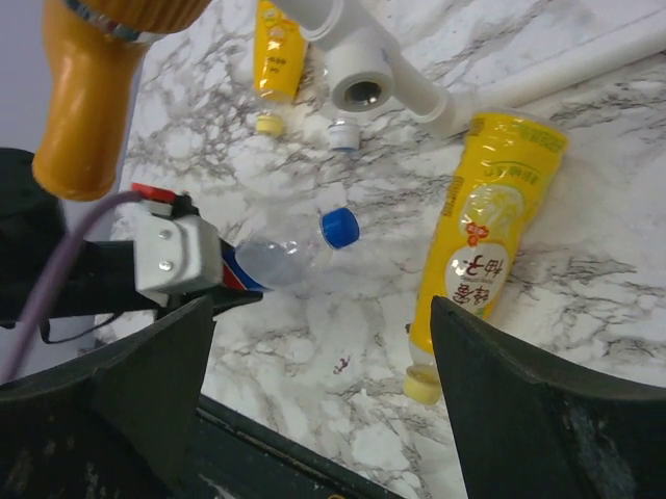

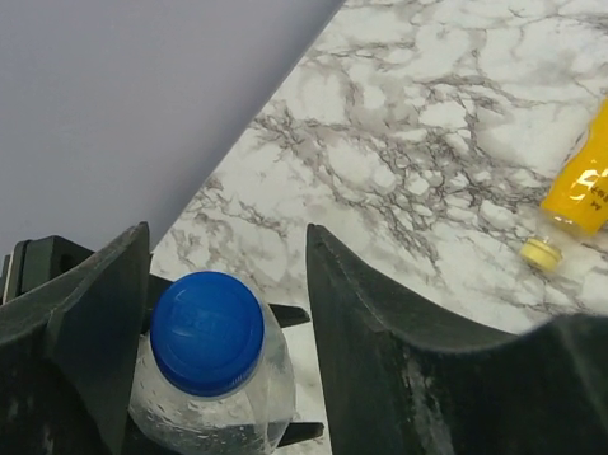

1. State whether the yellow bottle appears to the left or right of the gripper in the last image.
right
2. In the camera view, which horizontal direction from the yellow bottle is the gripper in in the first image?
left
